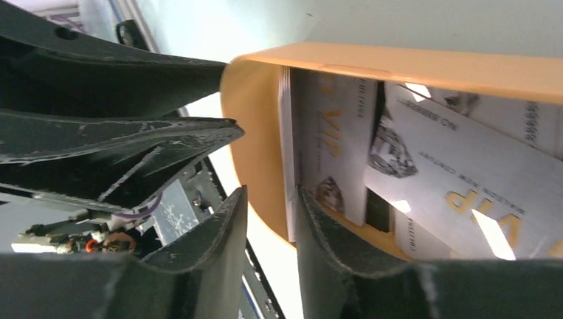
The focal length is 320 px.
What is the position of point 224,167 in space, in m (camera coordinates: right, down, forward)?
(-0.057, 0.008, 0.320)

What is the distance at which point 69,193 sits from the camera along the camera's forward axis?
0.144 metres

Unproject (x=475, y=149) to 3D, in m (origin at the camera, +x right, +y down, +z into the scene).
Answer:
(0.065, -0.003, 0.108)

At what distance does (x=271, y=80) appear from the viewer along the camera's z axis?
17.4 cm

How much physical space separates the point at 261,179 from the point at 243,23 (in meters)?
0.102

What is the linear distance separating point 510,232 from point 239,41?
0.185 metres

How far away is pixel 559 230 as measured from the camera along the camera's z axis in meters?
0.098

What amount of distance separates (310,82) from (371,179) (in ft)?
0.187

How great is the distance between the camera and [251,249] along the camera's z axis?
345 millimetres

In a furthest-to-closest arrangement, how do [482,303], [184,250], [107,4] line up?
1. [107,4]
2. [184,250]
3. [482,303]

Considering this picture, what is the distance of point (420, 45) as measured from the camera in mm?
123

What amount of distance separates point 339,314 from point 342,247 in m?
0.025

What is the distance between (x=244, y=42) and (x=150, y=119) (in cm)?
10.2

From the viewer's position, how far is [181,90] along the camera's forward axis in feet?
0.553

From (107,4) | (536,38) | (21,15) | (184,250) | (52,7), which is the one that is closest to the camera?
(184,250)

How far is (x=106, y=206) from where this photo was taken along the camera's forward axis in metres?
0.160

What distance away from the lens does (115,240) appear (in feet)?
3.279

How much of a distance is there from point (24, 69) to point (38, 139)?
4.5cm

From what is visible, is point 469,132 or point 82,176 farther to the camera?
point 82,176

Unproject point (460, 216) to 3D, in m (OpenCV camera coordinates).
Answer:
(0.068, 0.022, 0.121)

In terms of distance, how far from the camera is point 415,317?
3.3cm

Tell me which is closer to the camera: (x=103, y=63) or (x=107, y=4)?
(x=103, y=63)

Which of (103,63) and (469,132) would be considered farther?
(103,63)
